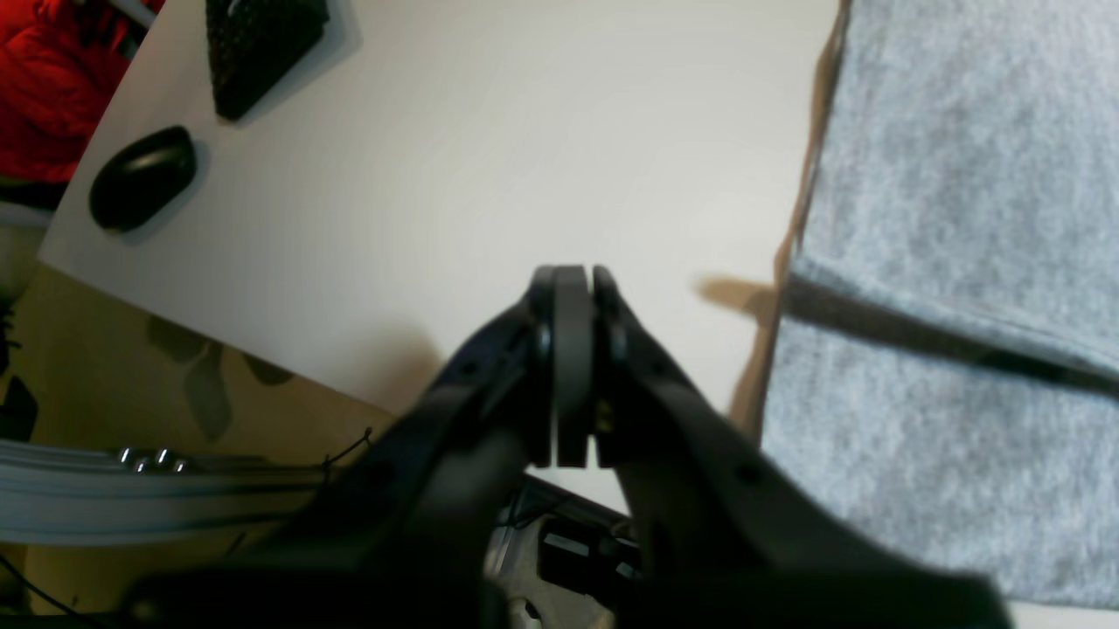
Is the computer mouse at 142,177's width under 4 centimeters? True or false?
Answer: False
